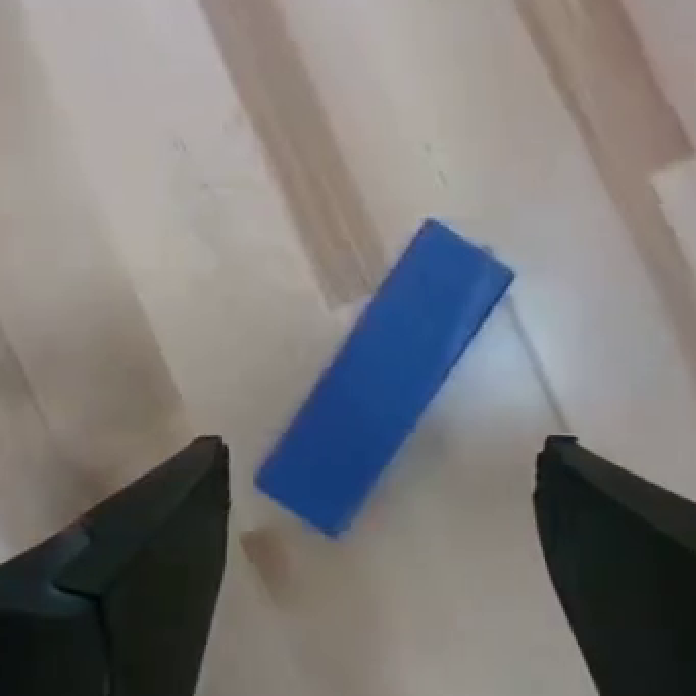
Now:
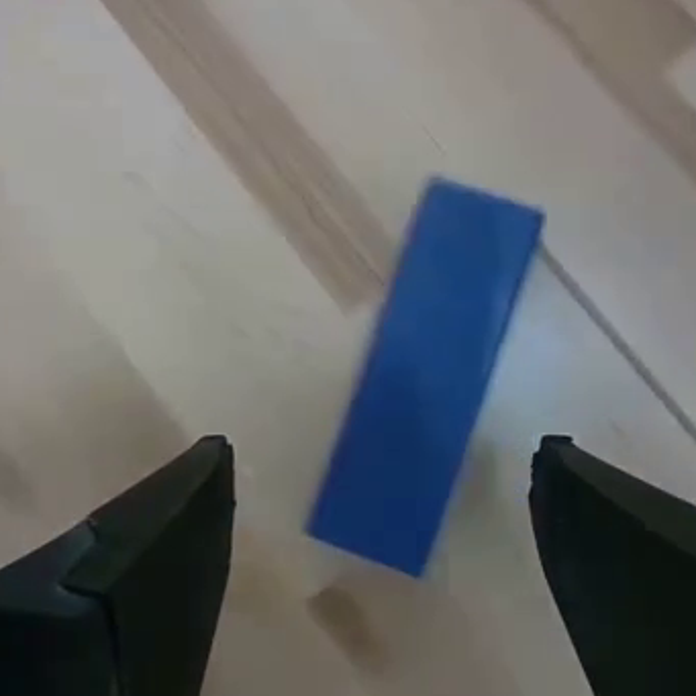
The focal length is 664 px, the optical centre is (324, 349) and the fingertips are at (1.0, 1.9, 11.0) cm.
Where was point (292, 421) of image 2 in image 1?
[264, 379]
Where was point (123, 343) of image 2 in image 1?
[134, 280]
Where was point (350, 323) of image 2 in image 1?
[331, 316]
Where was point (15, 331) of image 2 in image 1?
[43, 243]
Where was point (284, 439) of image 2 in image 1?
[253, 394]
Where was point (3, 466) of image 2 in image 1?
[9, 361]
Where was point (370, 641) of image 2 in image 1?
[287, 580]
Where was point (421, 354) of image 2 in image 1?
[383, 360]
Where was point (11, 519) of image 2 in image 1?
[8, 409]
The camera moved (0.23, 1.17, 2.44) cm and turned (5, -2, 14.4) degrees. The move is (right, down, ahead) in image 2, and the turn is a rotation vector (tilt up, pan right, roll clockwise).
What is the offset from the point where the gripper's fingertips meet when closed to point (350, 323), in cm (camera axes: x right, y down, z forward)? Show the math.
Same point in image 1: (331, 316)
Lens distortion: small
Without the rotation = (331, 316) rotated by (-5, 2, -14.4) degrees = (353, 370)
Disparity in y = 370 − 323 = 47 px
Pixels from centre = 370 − 349 = 21 px
Depth = (focal length × move down − pixels from centre × move ahead) ÷ disparity = (664 × 1.17 − 21 × 2.44) ÷ 47 = (776.88 − 51.24) ÷ 47 = 725.64 ÷ 47 = 15.4 cm
Right of the camera = (x − centre x) × depth ÷ focal length = (350 − 324) × 15.4 ÷ 664 = 0.6 cm
Down from the camera = (y − centre y) × depth ÷ focal length = (323 − 349) × 15.4 ÷ 664 = -0.6 cm
Offset = (right, down, depth) − fingertips = (0.6, -0.6, 15.4) − (1.0, 1.9, 11.0) = (-0.4, -2.5, 4.4) cm
Is that point where the fingertips would close? no
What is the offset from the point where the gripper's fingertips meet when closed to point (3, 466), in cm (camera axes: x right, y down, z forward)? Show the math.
Same point in image 1: (9, 361)
Lens distortion: small
Without the rotation = (9, 361) rotated by (-5, 2, -14.4) degrees = (54, 493)
Disparity in x = 54 − 3 = 51 px
Pixels from centre = 54 − 324 = -270 px
Depth = (focal length × move right − pixels from centre × move ahead) ÷ disparity = (664 × 0.23 − (-270) × 2.44) ÷ 51 = (152.72 − (-658.8)) ÷ 51 = 811.52 ÷ 51 = 15.9 cm
Right of the camera = (x − centre x) × depth ÷ focal length = (3 − 324) × 15.9 ÷ 664 = -7.7 cm
Down from the camera = (y − centre y) × depth ÷ focal length = (466 − 349) × 15.9 ÷ 664 = 2.8 cm
Offset = (right, down, depth) − fingertips = (-7.7, 2.8, 15.9) − (1.0, 1.9, 11.0) = (-8.7, 0.9, 4.9) cm
Is that point where the fingertips would close? no
